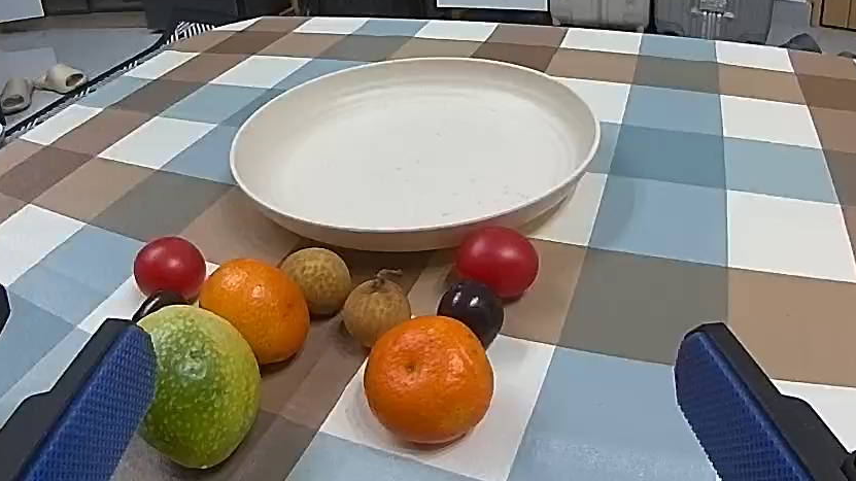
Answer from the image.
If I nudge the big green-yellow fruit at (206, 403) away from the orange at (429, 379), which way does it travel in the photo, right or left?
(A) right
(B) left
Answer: (B) left
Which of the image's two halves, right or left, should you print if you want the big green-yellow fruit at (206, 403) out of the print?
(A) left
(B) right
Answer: (B) right
